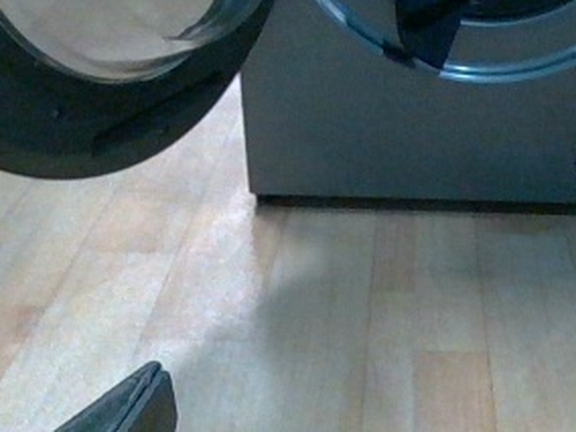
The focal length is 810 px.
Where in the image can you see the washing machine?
(461,134)

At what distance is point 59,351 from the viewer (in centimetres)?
93.5

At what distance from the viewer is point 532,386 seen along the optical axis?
2.798 ft

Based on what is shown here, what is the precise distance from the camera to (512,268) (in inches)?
40.43

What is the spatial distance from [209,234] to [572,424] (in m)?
0.538

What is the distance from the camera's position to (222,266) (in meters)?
1.051

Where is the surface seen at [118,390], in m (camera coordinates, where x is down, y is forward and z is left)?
(0.020, 0.096, 0.019)

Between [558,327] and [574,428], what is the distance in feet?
0.522

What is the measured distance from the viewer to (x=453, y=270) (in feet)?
3.367

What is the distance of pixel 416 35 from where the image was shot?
98.2cm

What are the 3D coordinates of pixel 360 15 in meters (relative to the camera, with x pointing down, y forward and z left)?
(-0.242, 0.986, -0.089)

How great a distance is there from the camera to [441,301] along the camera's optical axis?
977 millimetres

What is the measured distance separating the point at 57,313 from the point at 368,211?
16.66 inches

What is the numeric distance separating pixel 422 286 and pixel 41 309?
0.453 metres

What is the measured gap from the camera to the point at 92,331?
961 mm
